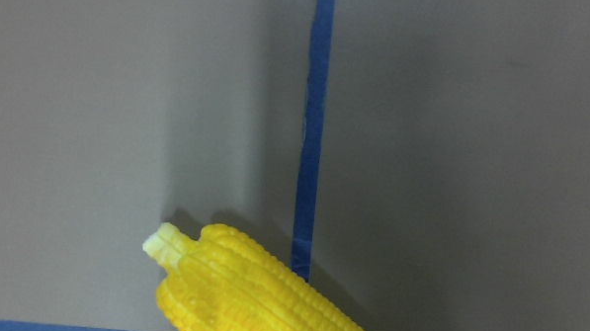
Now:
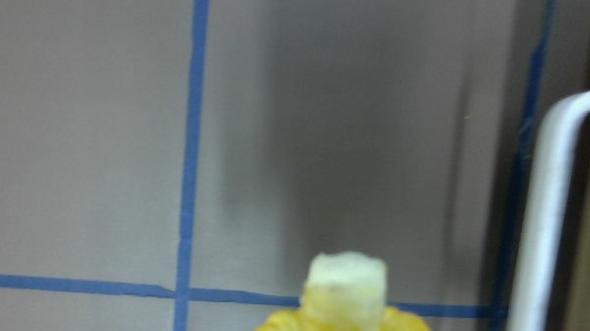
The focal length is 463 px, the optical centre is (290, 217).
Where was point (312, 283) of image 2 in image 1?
moved
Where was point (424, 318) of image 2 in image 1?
out of view
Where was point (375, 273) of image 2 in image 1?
moved
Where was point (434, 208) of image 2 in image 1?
out of view
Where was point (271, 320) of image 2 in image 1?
moved
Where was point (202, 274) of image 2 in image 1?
out of view
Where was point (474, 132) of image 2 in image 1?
out of view
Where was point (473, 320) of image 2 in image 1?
out of view
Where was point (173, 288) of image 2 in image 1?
out of view
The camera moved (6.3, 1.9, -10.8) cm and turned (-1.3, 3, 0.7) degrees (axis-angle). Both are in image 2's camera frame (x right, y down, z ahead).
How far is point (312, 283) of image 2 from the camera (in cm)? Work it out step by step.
In image 1: it moved, so can't triangulate
Estimated depth ≈ 12.6 cm
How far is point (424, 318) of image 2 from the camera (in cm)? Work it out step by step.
In image 1: out of view, so can't triangulate
Estimated depth ≈ 37.5 cm
